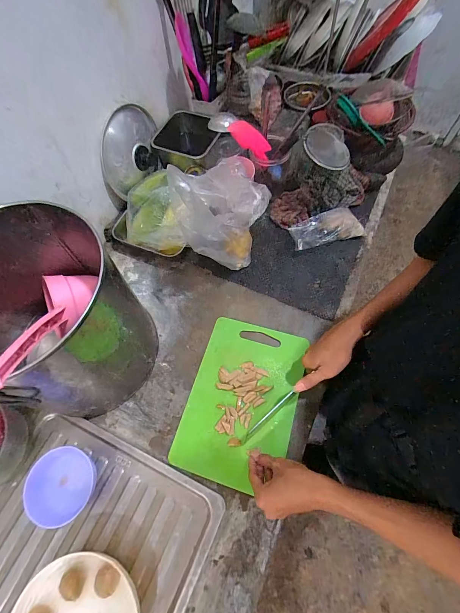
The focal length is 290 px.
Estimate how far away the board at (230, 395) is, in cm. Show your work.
Edge pixels: (274, 329), (218, 484)
Physical size ≈ 31.8 cm
Size in the image = √((274 − 218)² + (484 − 329)²) = 165 px
Distance = focal length × physical size ÷ size in the image = 290 × 31.8 ÷ 165 = 55.9 cm
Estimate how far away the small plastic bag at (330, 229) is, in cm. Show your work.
Edge pixels: (291, 237), (359, 221)
Physical size ≈ 16.6 cm
Size in the image = √((359 − 291)² + (237 − 221)²) = 70 px
Distance = focal length × physical size ÷ size in the image = 290 × 16.6 ÷ 70 = 68.8 cm
